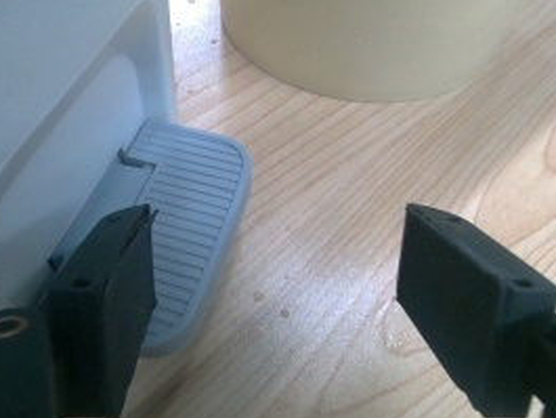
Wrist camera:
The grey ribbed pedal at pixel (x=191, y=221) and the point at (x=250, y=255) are 33 mm apart.
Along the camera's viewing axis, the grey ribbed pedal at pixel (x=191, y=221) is 130 mm out.
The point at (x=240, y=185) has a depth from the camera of 138 mm.
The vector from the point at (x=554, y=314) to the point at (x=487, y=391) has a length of 16 mm.
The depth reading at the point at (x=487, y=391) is 77 mm.
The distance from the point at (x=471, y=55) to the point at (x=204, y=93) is 110 mm.
